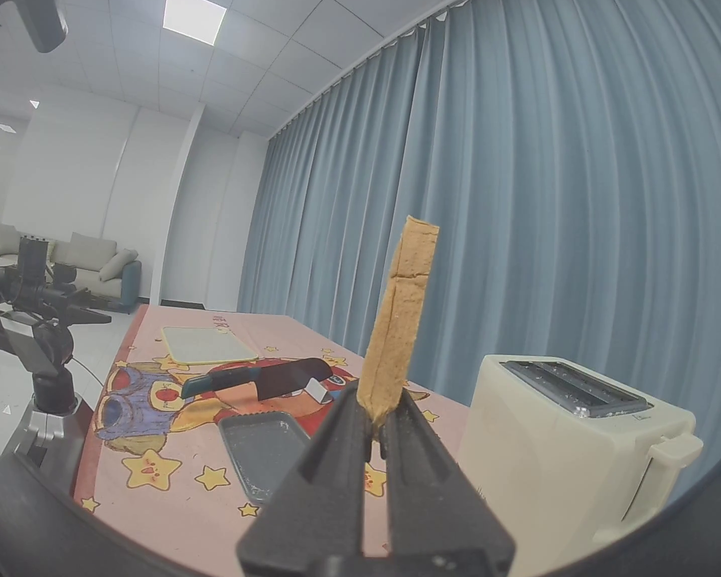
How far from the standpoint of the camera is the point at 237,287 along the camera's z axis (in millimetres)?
3767

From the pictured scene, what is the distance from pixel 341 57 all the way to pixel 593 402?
2751 millimetres

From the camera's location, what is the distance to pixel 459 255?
103.9 cm

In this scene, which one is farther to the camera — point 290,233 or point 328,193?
point 290,233

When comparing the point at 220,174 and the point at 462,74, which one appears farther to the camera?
the point at 220,174

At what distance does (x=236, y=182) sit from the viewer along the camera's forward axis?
11.659 feet

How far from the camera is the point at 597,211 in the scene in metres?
0.635

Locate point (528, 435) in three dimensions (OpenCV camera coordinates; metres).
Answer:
(0.134, 0.126, 0.178)

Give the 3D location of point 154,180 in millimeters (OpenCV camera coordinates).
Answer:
(-2940, -1406, 2934)

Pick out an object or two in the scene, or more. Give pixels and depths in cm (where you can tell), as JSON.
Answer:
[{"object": "bread", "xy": [403, 307], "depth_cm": 8.6}, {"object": "grey tray", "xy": [262, 452], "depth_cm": 29.1}, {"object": "cutting board", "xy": [208, 344], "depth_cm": 60.6}, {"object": "knife", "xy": [255, 375], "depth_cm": 39.8}, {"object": "toaster", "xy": [570, 458], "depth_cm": 12.9}, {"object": "table", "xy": [198, 492]}]

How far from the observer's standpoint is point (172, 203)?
9.160 ft

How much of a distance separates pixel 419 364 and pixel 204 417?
3.282ft

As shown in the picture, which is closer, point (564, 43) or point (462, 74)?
point (564, 43)

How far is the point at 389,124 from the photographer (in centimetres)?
145.8

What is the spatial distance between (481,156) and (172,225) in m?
3.893

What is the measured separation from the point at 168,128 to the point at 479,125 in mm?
4207

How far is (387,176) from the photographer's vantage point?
1.429 meters

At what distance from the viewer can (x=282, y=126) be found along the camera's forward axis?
3219mm
